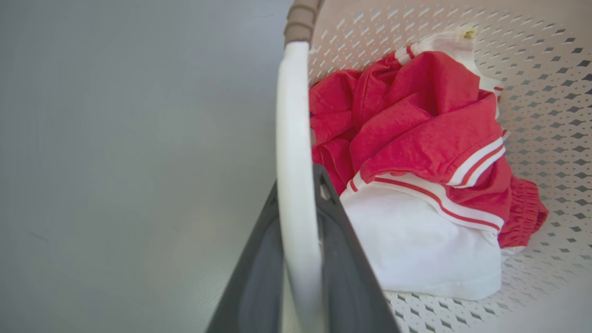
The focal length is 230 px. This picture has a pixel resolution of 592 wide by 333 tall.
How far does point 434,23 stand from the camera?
7.23 inches

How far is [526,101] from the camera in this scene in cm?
20.6

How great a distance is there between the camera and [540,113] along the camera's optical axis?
19.8 centimetres

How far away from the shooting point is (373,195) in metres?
0.173

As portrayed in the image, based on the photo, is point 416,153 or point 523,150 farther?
point 523,150

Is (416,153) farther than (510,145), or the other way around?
(510,145)

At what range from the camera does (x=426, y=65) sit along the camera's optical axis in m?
0.181

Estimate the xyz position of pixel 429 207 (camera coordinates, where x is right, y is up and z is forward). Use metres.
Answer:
(0.100, -0.037, 0.167)

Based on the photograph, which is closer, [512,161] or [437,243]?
[437,243]

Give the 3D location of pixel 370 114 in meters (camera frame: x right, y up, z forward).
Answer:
(0.065, 0.038, 0.197)

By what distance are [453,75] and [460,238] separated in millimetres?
122

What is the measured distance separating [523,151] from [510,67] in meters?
0.082

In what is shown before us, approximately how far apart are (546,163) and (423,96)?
0.461 ft

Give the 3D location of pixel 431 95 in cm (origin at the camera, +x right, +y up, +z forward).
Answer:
(10.8, 5.1, 17.9)

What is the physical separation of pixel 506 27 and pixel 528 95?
2.82 inches

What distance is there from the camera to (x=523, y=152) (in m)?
0.214

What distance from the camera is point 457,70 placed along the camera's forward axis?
171 mm

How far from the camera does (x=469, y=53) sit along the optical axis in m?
0.205

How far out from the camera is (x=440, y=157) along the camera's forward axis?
0.151 meters

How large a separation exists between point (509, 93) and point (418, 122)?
0.135 meters

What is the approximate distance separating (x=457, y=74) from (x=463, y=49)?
56 mm
